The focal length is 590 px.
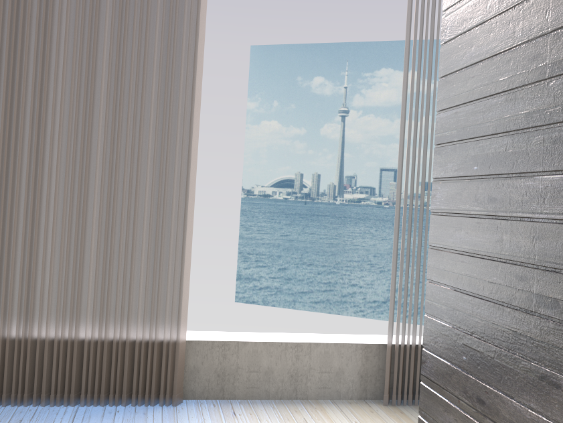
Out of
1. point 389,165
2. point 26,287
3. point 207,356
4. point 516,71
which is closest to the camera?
point 516,71

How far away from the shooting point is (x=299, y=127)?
108 feet

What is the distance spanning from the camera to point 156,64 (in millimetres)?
2473

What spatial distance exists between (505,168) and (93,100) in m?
1.61

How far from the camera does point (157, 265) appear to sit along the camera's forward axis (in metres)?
2.51

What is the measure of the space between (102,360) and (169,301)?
1.20 feet

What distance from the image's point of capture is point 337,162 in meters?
32.2

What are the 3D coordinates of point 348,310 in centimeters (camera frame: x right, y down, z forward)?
(357, 525, 3194)

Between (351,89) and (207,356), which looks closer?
(207,356)

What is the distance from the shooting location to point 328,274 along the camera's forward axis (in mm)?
32286

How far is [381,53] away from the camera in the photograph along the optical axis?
103 feet

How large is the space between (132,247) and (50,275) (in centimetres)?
34

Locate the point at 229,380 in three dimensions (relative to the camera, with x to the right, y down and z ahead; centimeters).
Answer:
(-23, 75, 265)

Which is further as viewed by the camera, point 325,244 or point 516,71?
point 325,244

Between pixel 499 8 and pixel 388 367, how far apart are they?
5.26 ft

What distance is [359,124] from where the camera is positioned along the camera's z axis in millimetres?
31794

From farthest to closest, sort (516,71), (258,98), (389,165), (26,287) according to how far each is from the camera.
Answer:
(258,98) > (389,165) > (26,287) > (516,71)

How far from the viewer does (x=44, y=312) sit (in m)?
2.42

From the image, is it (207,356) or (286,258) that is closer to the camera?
(207,356)

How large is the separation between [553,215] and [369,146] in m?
30.5

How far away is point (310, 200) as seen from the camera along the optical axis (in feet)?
107

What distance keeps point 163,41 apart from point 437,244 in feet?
4.55

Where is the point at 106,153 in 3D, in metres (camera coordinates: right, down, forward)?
(-0.73, -0.24, 2.45)
